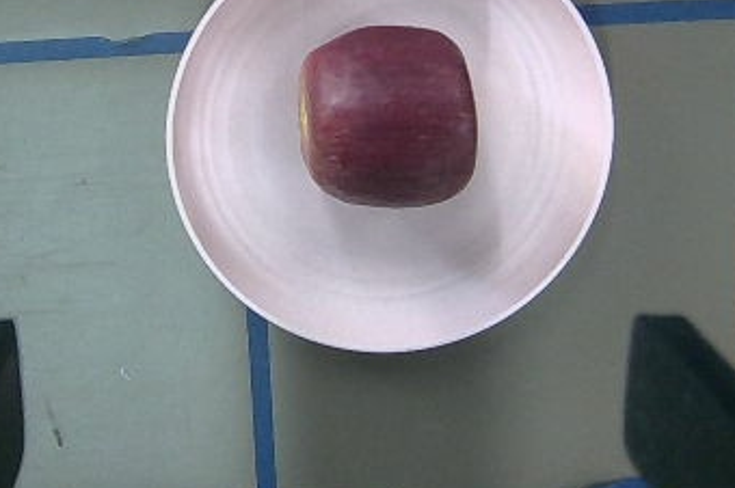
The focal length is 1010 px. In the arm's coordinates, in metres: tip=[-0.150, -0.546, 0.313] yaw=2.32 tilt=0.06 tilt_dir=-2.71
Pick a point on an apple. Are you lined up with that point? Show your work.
Apple: at (388, 109)
Spot straight below the gripper: (278, 83)
Gap right in the picture ~ 0.040 m
Gap up in the picture ~ -0.001 m
Picture right, in the arm's axes = (cos(yaw), sin(yaw)) = (cos(2.32), sin(2.32)) = (-0.681, 0.732)
Picture up, in the arm's axes = (-sin(yaw), cos(yaw)) = (-0.732, -0.681)
Move = gap right * picture right + gap up * picture up = 0.040 * (-0.681, 0.732) + (-0.001) * (-0.732, -0.681) = (-0.027, 0.030) m
Target = tip + move = (-0.150, -0.546) + (-0.027, 0.030) = (-0.177, -0.516) m
Distance to move = sqrt((-0.027)**2 + 0.030**2) = 0.040 m
Lined up (within 0.02 m)? 0.040 >= 0.02, so no
